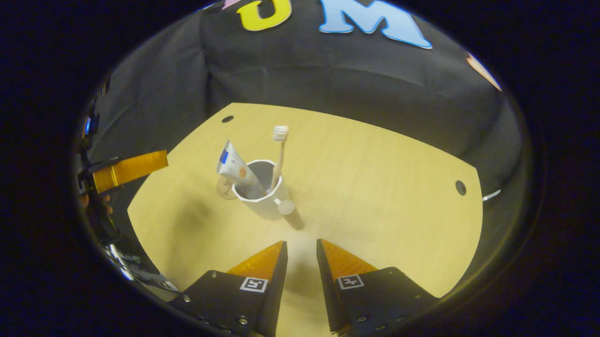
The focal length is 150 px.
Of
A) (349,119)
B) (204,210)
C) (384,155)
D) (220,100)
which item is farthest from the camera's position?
(220,100)

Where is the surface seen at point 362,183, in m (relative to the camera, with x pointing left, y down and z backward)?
(-0.132, 0.027, -0.301)

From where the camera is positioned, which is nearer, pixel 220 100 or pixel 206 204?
pixel 206 204

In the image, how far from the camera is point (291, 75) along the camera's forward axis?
49.9 centimetres

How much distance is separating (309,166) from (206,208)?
0.861 feet

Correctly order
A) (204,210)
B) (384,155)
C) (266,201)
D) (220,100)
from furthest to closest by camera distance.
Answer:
1. (220,100)
2. (384,155)
3. (204,210)
4. (266,201)

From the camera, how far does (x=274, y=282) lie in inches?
2.73

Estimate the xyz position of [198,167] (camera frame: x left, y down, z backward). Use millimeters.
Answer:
(314, -17, -383)

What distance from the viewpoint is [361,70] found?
0.35 m

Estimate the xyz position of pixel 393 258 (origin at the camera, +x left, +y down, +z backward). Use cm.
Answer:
(-16.8, 17.7, -19.1)

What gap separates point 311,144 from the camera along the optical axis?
15.32 inches

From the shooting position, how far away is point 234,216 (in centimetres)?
27.0

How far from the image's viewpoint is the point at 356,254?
208 mm

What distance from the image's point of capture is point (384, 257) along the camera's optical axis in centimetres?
19.6

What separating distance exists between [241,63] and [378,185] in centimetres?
88.4

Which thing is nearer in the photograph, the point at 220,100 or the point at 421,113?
the point at 421,113

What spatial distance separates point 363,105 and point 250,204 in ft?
1.61

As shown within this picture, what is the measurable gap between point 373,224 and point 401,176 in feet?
0.52

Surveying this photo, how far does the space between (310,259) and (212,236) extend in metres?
0.20

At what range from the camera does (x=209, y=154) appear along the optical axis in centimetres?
41.7

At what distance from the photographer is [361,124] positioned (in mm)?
436

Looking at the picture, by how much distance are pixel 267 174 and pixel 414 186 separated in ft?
1.07

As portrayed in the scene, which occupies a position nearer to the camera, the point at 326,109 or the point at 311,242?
the point at 311,242
